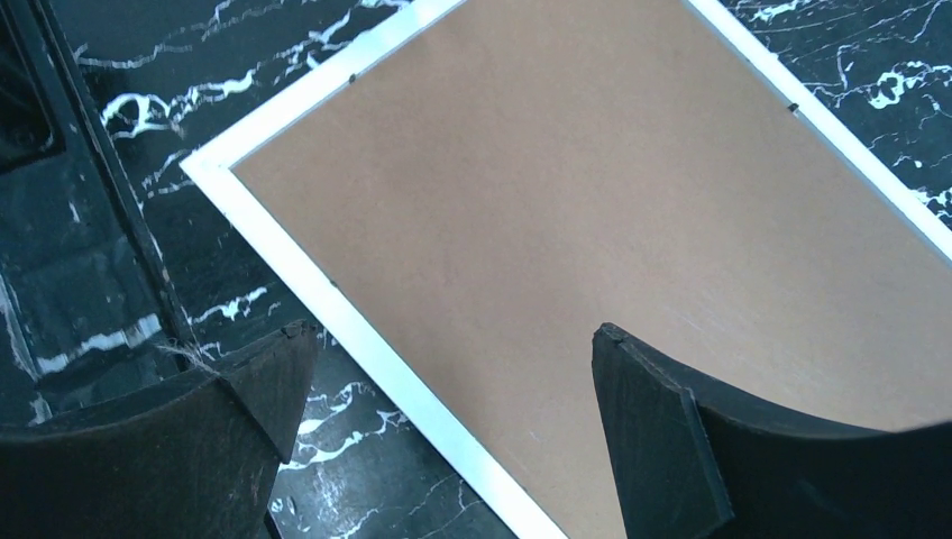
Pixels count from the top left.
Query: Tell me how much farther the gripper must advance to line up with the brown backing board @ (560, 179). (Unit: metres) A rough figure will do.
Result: 0.15 m.
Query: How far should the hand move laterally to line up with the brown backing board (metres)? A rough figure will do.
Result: Right by 0.06 m.
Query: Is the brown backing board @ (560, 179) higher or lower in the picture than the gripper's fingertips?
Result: Higher.
